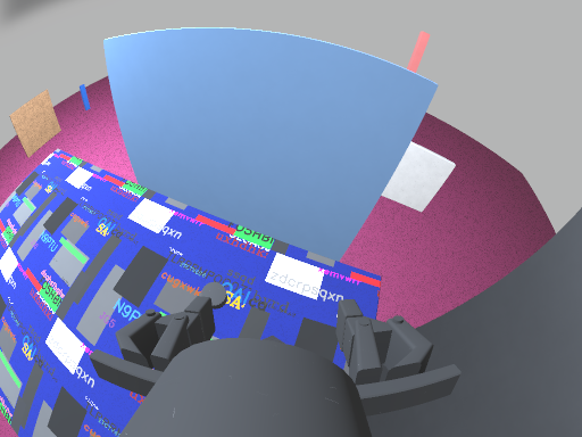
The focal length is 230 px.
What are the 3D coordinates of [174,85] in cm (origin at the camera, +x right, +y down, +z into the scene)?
(-36.2, -41.1, 57.4)

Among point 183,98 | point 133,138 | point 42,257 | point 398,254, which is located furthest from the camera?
point 398,254

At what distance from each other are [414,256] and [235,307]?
4.407 ft

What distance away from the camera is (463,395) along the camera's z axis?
0.878ft

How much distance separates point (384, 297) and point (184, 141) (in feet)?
3.92

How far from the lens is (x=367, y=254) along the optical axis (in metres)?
1.29

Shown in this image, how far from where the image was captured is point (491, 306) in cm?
31.7

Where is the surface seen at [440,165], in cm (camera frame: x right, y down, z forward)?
(100.4, -35.5, 130.3)

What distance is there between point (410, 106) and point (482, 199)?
8.153 ft

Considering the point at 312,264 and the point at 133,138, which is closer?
the point at 312,264

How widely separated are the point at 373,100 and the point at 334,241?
1.781 feet

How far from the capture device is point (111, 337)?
24.9cm

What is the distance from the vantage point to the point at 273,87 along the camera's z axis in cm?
51.4

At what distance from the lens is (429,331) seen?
495mm

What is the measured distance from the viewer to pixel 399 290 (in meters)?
1.17

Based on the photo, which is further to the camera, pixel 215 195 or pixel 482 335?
pixel 215 195

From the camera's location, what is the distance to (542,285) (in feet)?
0.68

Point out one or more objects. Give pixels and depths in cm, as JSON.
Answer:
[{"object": "cap", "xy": [215, 294], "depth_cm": 31.9}]
